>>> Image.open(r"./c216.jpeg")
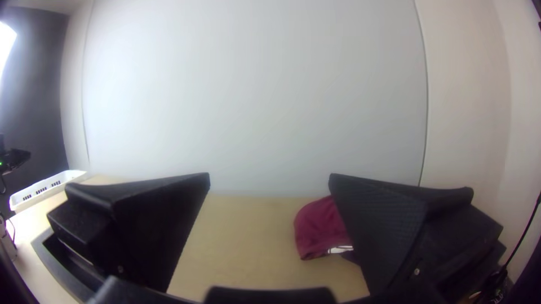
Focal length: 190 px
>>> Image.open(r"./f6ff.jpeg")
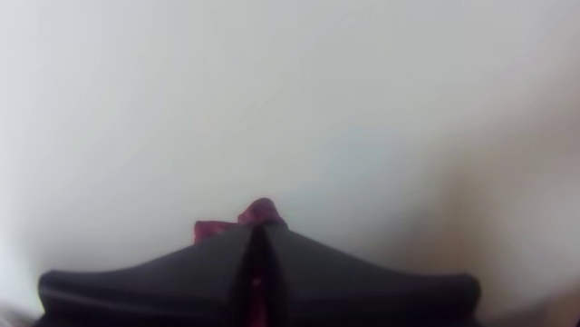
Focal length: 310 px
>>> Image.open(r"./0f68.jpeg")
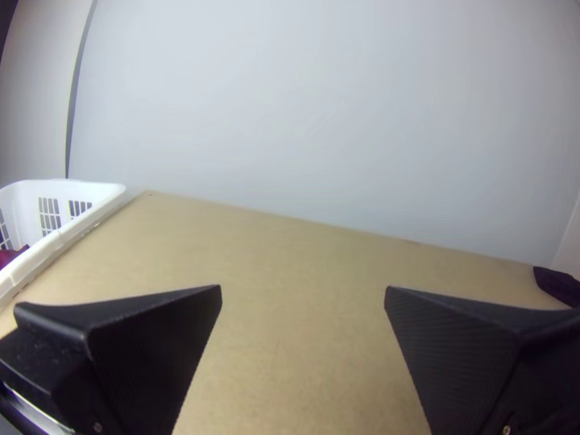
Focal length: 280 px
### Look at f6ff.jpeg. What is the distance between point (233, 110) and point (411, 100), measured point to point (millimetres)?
Straight line: 140 mm.

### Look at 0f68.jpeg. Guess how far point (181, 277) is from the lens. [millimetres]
It's 308 mm away.

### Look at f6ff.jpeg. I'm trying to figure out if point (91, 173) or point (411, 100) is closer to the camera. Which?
Point (411, 100) is nearer the lens.

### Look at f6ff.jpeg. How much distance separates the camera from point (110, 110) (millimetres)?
246 mm.

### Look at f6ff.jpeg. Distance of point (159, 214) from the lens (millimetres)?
Roughly 290 mm from the viewpoint.

